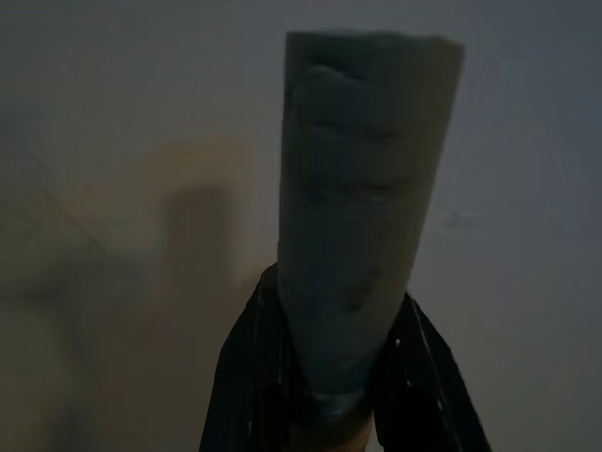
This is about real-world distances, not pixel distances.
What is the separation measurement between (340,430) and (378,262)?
42 mm

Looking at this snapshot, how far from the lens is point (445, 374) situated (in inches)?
2.65

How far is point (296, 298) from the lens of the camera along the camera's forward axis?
0.067 m

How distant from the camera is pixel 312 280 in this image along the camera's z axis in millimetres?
63

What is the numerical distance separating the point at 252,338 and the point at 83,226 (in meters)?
0.182

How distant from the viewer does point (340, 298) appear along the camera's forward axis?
2.50 inches

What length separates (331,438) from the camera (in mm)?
80

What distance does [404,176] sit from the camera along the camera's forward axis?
57mm

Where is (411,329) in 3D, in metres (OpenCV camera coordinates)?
(0.020, 0.019, 0.072)

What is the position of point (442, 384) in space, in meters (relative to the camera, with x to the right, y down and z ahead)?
(0.023, 0.027, 0.065)

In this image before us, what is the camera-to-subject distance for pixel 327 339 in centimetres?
6.8

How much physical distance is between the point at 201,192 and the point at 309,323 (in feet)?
0.483

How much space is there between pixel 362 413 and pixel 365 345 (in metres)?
0.021

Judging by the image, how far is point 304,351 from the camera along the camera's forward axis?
0.071 meters

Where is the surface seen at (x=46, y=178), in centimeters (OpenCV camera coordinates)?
(-14.1, -2.6, 20.7)

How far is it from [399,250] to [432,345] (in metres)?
0.022

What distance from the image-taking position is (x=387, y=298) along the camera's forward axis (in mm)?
65

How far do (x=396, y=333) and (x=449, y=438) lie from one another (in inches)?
0.72
